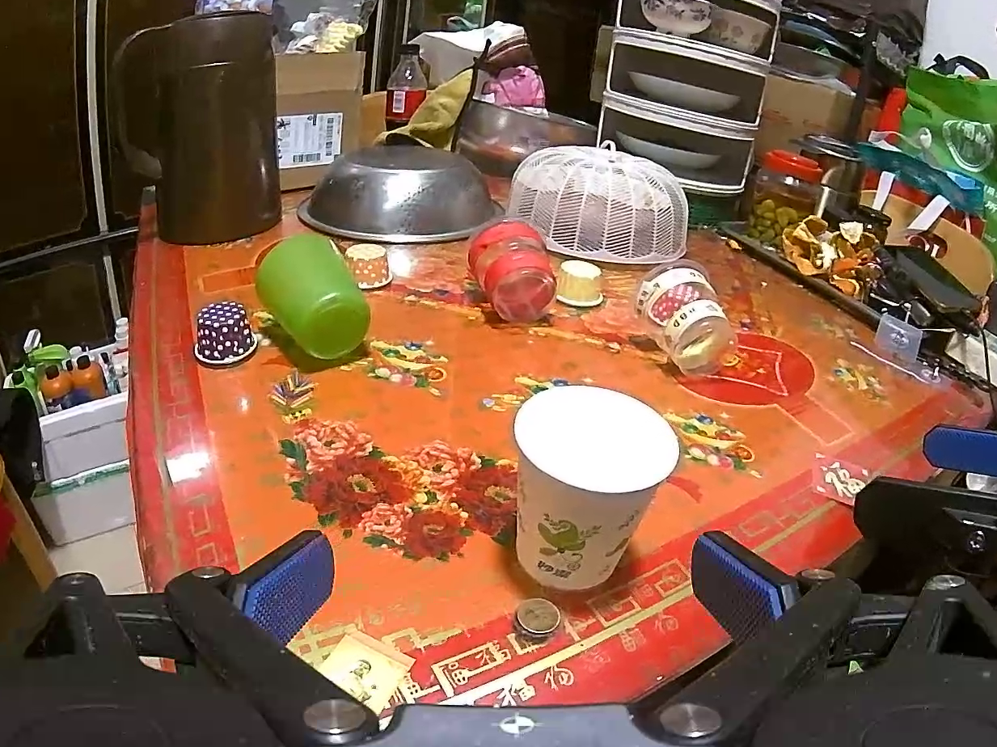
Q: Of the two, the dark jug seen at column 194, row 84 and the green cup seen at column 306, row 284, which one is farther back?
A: That's the dark jug.
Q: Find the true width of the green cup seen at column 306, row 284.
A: My estimate is 61 millimetres.
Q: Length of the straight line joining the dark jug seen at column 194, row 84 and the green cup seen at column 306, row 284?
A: About 326 millimetres, straight-line.
